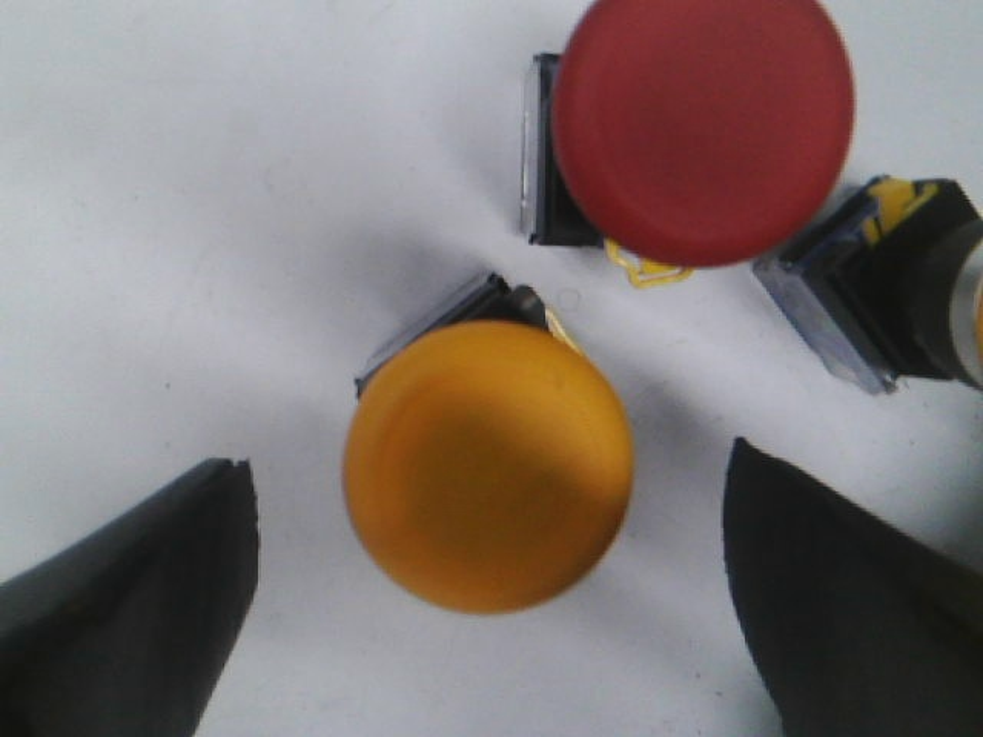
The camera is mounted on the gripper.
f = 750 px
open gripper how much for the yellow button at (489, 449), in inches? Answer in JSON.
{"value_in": 1.5}

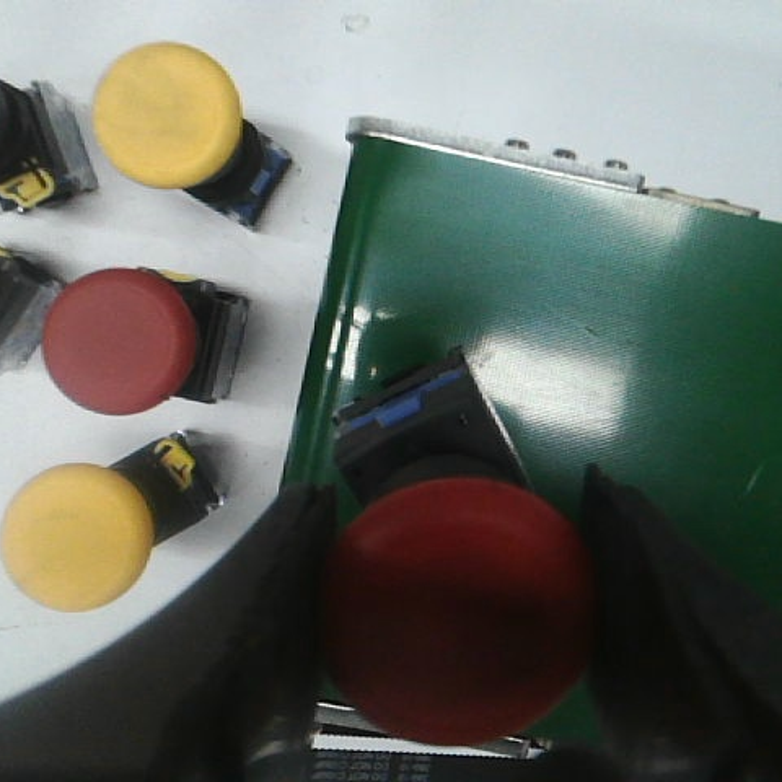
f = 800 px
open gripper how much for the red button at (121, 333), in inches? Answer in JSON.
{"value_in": 1.5}

